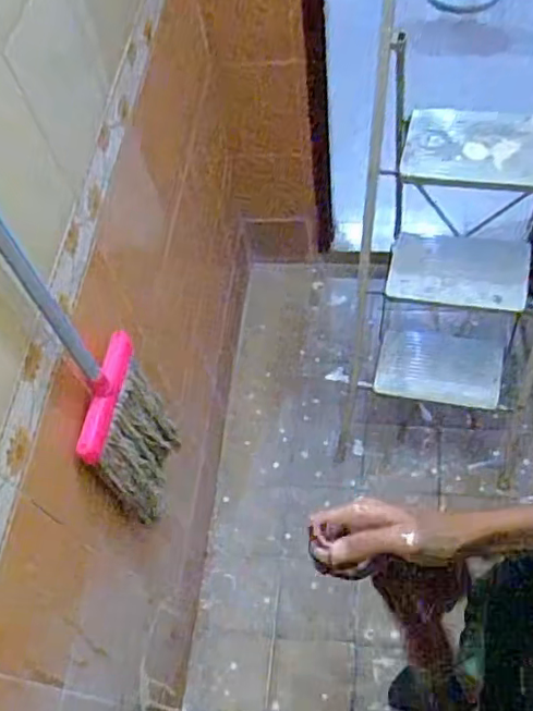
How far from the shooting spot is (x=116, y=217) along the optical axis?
5.905 ft

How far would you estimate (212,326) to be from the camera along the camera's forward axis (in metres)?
2.038

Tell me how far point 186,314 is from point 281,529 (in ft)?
2.628

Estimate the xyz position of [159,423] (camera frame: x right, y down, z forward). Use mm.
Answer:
(-181, 118, 1075)

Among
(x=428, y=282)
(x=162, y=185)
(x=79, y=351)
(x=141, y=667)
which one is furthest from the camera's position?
(x=162, y=185)

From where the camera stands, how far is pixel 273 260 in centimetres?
200.1

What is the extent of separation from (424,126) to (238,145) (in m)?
0.560

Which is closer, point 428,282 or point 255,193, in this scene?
point 428,282

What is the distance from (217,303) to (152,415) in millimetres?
1013

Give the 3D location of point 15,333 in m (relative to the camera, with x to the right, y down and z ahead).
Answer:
(-0.285, -0.022, 0.739)

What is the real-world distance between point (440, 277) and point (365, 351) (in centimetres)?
48.5

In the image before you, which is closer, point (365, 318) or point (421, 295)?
point (421, 295)

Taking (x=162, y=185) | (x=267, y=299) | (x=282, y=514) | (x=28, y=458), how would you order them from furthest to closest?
(x=267, y=299) > (x=162, y=185) > (x=282, y=514) > (x=28, y=458)

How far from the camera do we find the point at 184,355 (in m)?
2.070

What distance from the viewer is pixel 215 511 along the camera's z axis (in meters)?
1.586

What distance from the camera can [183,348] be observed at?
6.757 ft

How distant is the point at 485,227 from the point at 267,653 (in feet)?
3.948

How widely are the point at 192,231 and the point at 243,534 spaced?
34.70 inches

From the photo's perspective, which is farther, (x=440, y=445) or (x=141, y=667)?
(x=440, y=445)

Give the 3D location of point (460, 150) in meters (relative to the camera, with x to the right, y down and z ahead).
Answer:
(0.380, -0.392, 1.293)

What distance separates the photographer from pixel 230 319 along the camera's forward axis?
2.079m

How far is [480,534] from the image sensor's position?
0.472m

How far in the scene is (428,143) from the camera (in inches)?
51.01
